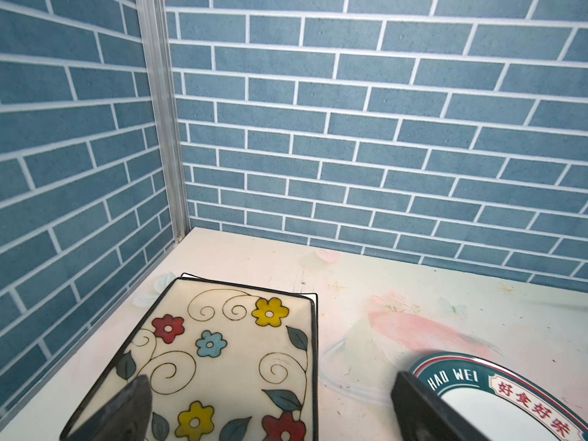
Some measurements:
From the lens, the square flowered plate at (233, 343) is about 27.6 centimeters away.
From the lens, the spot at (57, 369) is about 30.4 centimeters away.
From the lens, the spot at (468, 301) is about 46.0 centimeters away.
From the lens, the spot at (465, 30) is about 41.2 centimeters away.
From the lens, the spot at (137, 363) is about 24.0 centimeters away.
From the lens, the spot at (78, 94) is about 31.8 centimeters away.
